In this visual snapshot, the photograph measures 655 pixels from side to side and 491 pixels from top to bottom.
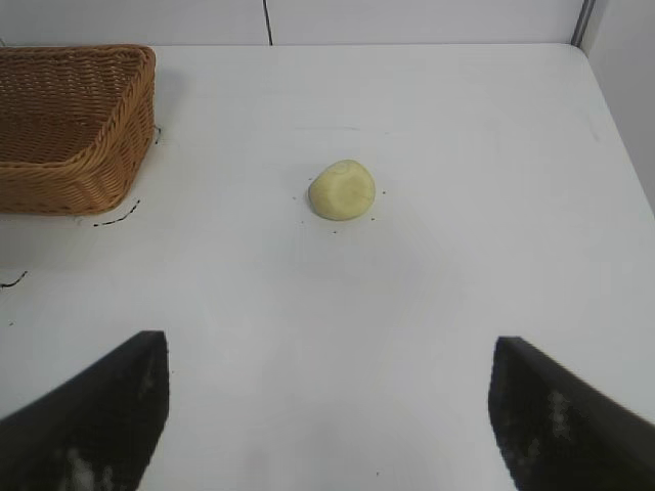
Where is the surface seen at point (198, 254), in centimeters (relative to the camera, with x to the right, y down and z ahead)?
(-11.8, 1.8, 46.7)

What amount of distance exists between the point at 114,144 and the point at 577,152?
449 millimetres

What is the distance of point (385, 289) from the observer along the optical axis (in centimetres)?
43.2

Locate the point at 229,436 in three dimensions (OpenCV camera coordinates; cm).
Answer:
(-6.8, 13.6, 35.4)

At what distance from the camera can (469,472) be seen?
333mm

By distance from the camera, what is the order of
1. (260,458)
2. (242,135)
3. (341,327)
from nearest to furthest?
(260,458)
(341,327)
(242,135)

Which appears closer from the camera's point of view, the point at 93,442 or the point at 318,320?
the point at 93,442

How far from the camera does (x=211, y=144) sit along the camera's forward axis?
571mm

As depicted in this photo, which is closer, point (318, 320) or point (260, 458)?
point (260, 458)

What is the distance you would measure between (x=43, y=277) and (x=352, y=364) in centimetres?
27.6

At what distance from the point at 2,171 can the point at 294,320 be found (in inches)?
10.37

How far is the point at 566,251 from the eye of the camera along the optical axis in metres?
0.453

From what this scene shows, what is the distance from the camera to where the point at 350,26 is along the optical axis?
69.3 cm

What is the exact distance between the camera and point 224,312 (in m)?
0.423

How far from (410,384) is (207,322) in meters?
0.165

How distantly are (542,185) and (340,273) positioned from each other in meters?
0.222

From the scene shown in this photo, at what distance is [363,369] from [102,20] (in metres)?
0.604

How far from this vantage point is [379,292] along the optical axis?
432 millimetres

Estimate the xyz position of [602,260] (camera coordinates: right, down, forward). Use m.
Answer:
(0.228, 0.022, 0.444)

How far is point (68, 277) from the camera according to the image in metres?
0.453

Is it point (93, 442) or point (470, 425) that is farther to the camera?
point (470, 425)

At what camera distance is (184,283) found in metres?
0.445

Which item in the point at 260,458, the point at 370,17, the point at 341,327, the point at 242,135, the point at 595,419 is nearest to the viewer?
the point at 595,419
